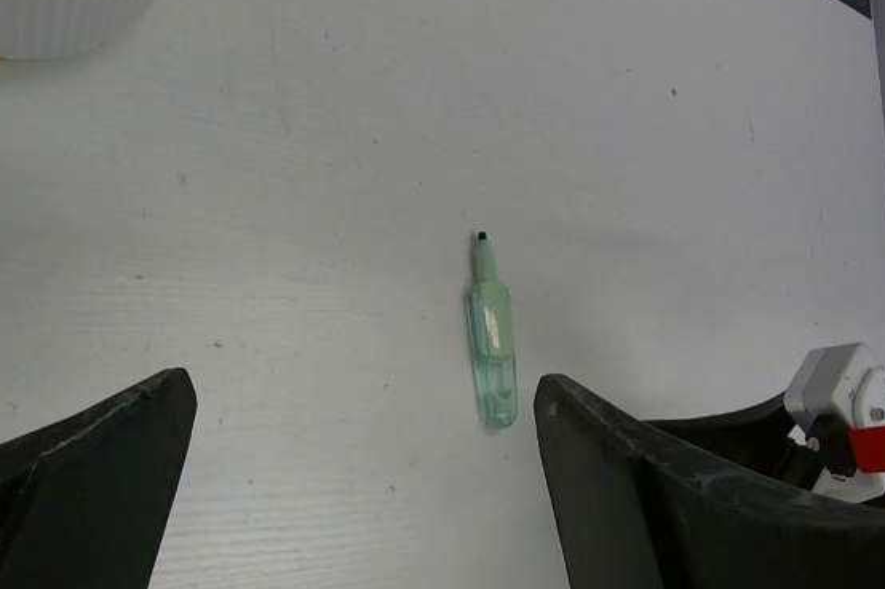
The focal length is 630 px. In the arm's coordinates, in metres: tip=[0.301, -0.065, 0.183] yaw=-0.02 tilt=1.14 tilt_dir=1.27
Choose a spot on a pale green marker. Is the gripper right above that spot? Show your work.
Pale green marker: pixel (489, 318)
Going straight down, the gripper lands at: (186, 404)
Error right in the picture ≈ 0.169 m
Error up in the picture ≈ 0.054 m
Picture right, in the arm's axes = (cos(yaw), sin(yaw)) = (cos(-0.02), sin(-0.02)) = (1.000, -0.020)
Picture up, in the arm's axes = (-sin(yaw), cos(yaw)) = (0.020, 1.000)
Move = error right * picture right + error up * picture up = 0.169 * (1.000, -0.020) + 0.054 * (0.020, 1.000) = (0.170, 0.051) m
New position = tip + move = (0.301, -0.065) + (0.170, 0.051) = (0.471, -0.014) m
Length of the move = sqrt(0.170^2 + 0.051^2) = 0.177 m
Lined up (within 0.02 m)? 0.177 >= 0.02, so no
